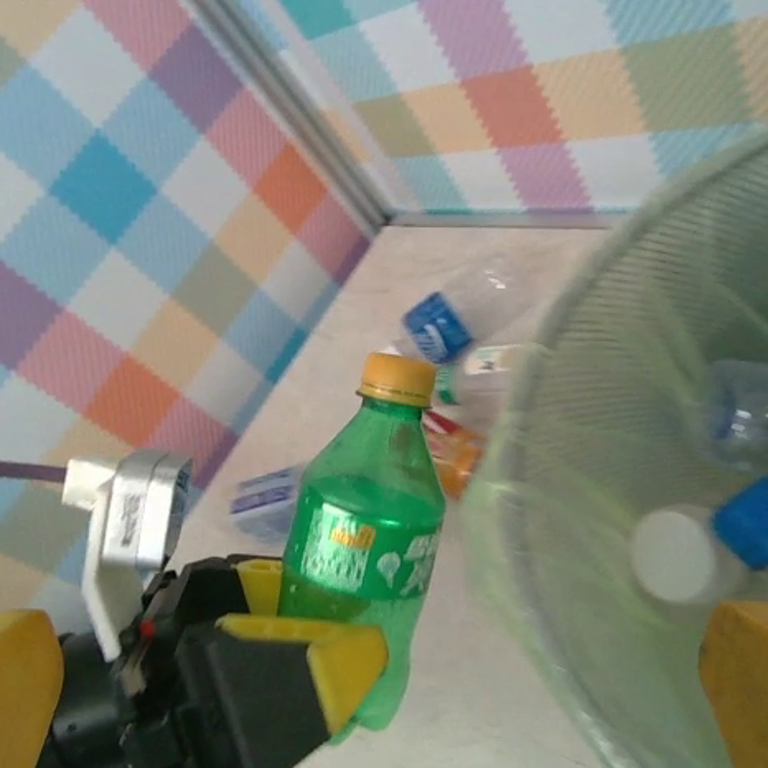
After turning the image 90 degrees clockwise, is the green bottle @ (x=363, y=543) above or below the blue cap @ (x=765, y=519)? Above.
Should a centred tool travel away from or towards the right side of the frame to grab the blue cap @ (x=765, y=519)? Towards.
